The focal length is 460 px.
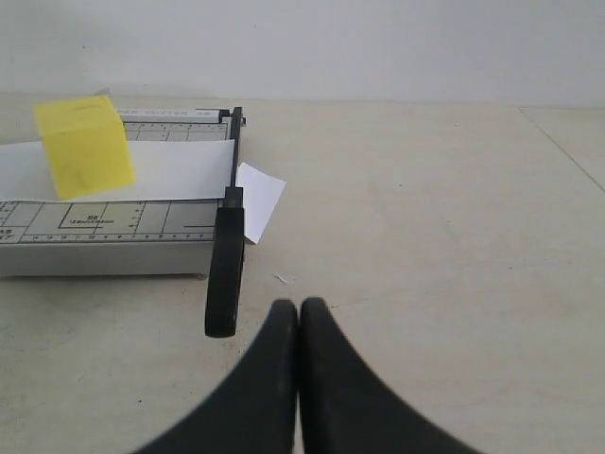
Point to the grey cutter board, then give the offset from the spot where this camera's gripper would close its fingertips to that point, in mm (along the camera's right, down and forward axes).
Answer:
(103,232), offset (-150, -13, 238)

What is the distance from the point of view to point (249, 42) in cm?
61.7

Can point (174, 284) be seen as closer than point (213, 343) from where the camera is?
No

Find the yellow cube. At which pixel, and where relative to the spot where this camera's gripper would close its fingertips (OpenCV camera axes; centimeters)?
[83,146], offset (-17.1, -8.0, 25.1)

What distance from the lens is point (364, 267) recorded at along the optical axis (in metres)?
0.392

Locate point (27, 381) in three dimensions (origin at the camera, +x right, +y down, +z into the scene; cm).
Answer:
(-17.2, 11.0, 29.6)

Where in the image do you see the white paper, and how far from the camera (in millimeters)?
[176,170], 432 millimeters

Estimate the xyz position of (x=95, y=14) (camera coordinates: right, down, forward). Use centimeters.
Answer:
(-25.8, -24.3, 59.3)

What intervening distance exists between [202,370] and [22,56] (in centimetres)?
53.7

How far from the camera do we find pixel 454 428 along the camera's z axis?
282mm

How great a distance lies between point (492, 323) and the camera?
34.9cm

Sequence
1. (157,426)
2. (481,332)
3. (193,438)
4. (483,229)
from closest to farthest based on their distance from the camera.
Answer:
(193,438)
(157,426)
(481,332)
(483,229)

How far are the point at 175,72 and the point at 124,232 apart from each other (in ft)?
1.148

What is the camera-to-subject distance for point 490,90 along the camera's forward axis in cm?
66.5

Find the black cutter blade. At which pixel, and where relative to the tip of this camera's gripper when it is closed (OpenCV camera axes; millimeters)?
[226, 255], offset (-45, -2, 165)

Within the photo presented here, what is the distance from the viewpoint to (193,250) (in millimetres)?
355

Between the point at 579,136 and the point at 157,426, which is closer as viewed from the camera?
the point at 157,426

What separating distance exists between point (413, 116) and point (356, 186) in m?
0.202

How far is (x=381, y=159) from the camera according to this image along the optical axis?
1.765ft

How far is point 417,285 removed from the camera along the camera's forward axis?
377mm
